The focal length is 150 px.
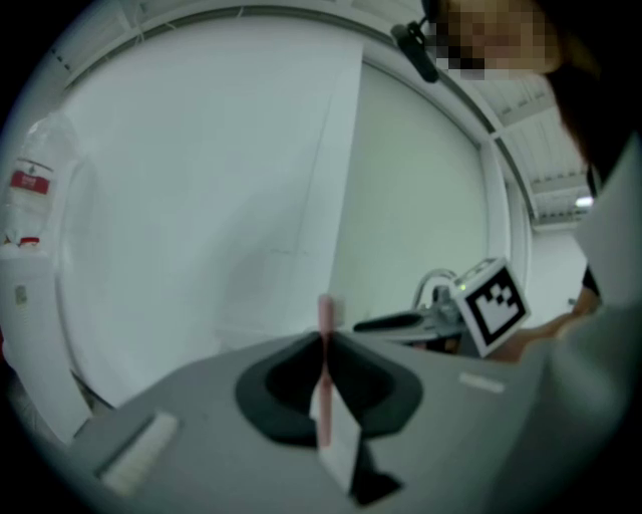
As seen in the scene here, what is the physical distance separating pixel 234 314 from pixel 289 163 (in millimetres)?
398

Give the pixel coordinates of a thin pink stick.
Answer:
(324, 312)

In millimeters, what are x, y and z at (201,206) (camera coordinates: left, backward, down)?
(287, -293, -121)

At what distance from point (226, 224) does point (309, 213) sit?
199 millimetres

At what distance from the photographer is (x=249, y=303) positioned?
0.330 meters

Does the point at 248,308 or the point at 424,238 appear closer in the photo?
the point at 248,308

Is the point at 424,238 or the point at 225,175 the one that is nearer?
the point at 225,175

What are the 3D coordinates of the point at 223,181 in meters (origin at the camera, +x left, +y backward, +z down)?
(0.237, -0.304, -0.183)

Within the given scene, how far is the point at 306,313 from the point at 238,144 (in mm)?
471

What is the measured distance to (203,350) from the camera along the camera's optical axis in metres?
0.292

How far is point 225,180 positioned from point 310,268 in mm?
301

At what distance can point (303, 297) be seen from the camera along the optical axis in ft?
1.186

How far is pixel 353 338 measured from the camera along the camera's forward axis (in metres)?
0.092

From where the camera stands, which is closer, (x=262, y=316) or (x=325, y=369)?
(x=325, y=369)

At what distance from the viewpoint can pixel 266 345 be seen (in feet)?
0.264

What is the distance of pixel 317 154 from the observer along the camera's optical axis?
0.358 meters

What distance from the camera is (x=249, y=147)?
31.3 centimetres

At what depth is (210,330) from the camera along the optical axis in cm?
30.3
